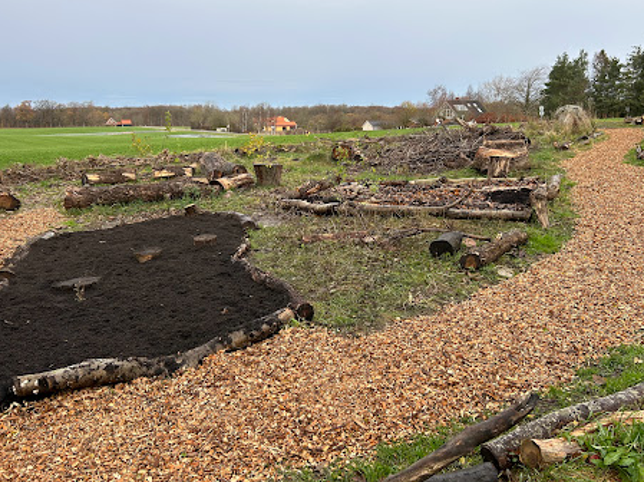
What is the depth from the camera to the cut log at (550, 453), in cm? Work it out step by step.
Edges: (519, 455), (581, 451)
Physical size parallel to the image plane: about 38.2 cm
Apparent size = sqrt((581 - 519)^2 + (455 - 451)^2) = 62 px
Focal length: about 470 px
Distance from the camera = focal length * physical size / apparent size = 470 * 38.2 / 62 = 289.6 cm
